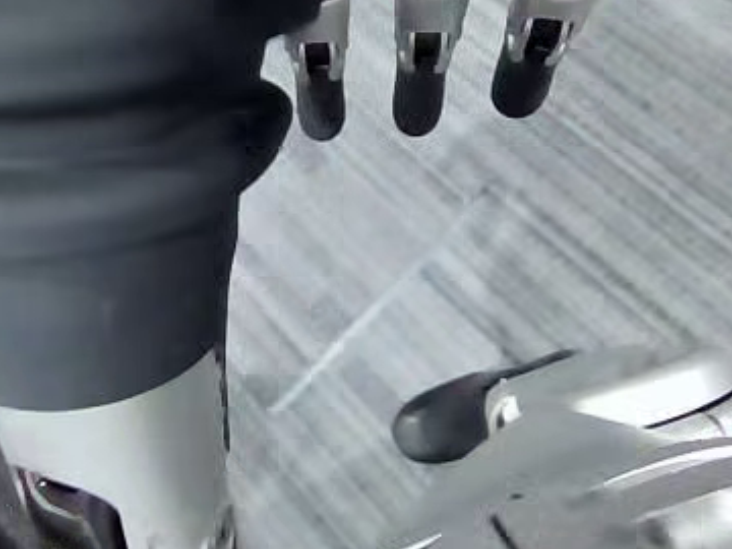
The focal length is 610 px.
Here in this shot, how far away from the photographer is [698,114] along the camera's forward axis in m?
0.590

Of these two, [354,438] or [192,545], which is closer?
[192,545]

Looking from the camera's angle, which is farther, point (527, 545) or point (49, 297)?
point (527, 545)

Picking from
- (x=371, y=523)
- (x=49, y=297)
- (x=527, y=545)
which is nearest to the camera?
(x=49, y=297)

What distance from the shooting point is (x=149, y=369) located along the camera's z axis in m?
0.068

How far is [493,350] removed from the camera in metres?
0.589

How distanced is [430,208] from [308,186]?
0.439ft

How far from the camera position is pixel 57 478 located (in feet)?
0.238

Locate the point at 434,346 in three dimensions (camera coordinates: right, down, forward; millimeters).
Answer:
(66, 70, 600)

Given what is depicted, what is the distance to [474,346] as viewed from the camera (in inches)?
23.33

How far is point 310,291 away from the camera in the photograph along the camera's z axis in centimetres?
63.4

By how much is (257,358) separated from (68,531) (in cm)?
56.1

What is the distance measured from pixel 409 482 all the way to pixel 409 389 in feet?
0.286

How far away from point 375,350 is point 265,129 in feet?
1.818

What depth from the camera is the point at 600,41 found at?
618 millimetres

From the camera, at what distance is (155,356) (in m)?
0.068

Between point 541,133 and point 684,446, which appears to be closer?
point 684,446

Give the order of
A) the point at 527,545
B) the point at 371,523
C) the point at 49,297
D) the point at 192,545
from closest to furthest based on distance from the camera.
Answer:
the point at 49,297 < the point at 192,545 < the point at 527,545 < the point at 371,523

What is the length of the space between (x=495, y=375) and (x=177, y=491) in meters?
0.521

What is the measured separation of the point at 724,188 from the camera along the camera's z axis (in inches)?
22.69

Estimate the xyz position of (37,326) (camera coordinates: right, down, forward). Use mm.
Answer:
(-34, 5, 61)

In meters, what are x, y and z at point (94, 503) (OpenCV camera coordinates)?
(-0.034, 0.029, 0.076)

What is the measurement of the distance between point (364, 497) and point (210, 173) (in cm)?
57.5
